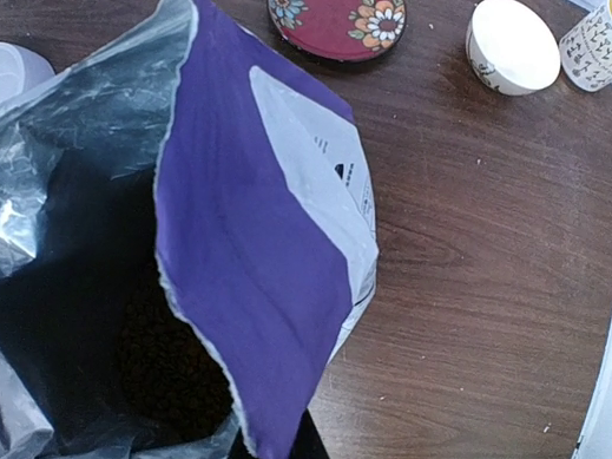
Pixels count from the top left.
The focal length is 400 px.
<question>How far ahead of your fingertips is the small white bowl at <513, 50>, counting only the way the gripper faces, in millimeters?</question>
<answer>About 329 mm.</answer>
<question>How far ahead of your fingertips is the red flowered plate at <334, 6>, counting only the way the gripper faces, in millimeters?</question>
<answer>About 413 mm.</answer>
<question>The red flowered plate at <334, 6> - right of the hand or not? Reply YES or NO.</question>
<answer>YES.</answer>
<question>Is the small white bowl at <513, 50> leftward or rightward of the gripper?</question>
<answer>Right.</answer>
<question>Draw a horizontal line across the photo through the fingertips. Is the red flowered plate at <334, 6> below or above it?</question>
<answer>Above.</answer>
